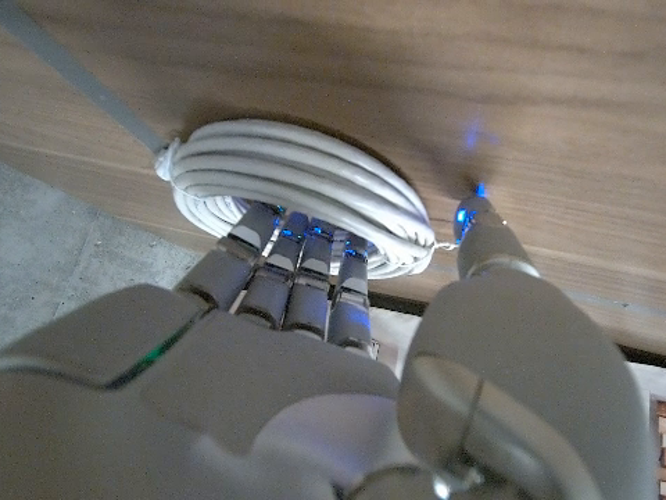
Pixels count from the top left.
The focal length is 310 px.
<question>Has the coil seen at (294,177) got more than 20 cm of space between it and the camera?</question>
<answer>Nope.</answer>
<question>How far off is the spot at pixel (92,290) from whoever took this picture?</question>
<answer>43.0 cm.</answer>
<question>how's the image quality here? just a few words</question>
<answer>a bit blurry and grainy</answer>
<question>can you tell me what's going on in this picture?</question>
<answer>a grey robot hand with small blue lights is reaching its fingers into a bundled coil of white cable against a wood-grain surface.</answer>
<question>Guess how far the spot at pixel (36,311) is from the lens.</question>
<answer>37.3 cm.</answer>
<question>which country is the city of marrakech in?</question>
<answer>marrakech is in morocco.</answer>
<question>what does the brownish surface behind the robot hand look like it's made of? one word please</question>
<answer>wood</answer>
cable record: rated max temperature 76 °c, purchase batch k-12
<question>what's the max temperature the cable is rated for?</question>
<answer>the cable is rated for a max temperature of 76 °c.</answer>
